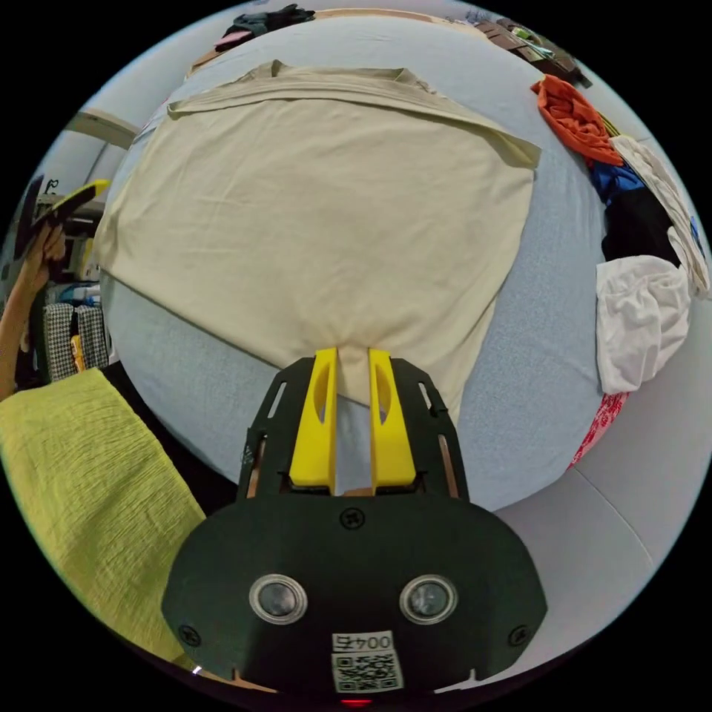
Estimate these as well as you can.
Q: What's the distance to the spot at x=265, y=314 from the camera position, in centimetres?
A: About 22.5 centimetres
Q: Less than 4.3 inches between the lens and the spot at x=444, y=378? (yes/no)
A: No
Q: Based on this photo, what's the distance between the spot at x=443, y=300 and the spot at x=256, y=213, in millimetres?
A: About 249 millimetres
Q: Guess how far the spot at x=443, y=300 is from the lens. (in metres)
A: About 0.215 metres
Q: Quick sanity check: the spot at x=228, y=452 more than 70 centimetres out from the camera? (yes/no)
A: No
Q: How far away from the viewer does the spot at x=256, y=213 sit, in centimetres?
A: About 19.7 centimetres
